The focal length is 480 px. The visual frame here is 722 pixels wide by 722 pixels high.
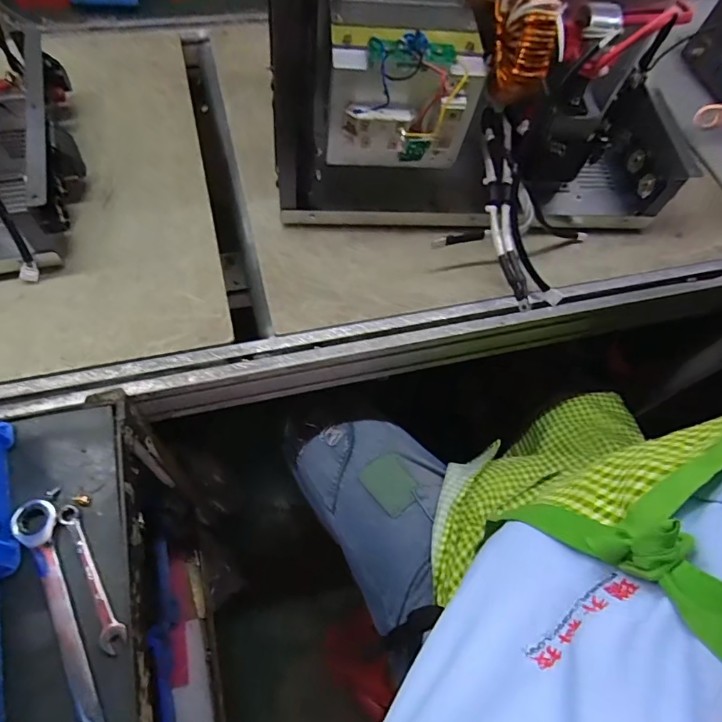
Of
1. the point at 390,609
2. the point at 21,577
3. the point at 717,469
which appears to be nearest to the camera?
the point at 717,469

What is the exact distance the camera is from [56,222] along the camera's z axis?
0.523 meters

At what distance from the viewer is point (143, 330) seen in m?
0.526

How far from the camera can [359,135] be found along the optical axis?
544 millimetres

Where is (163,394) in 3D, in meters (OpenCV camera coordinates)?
(-0.214, 0.036, 0.502)

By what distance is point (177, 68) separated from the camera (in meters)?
0.744

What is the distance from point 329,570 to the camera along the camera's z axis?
1.109m

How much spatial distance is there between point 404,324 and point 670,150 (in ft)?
1.433

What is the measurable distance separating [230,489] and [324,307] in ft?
2.253

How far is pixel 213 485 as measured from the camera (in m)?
1.073

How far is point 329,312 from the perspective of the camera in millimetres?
570

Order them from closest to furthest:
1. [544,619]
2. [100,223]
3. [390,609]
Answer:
[544,619], [390,609], [100,223]

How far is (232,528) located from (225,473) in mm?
126

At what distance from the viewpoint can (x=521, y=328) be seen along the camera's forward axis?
605 mm

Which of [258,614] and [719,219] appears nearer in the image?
[719,219]

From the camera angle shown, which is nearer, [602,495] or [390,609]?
[602,495]

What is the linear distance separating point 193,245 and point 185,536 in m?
0.489

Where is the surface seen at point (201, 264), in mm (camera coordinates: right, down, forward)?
(-195, -116, 573)

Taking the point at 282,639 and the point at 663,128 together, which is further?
the point at 282,639

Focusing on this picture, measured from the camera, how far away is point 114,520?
1.374 ft

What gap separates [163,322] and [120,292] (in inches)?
2.54

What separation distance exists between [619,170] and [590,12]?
0.232m

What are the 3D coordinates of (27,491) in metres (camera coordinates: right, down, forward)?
(-0.307, 0.121, 0.419)
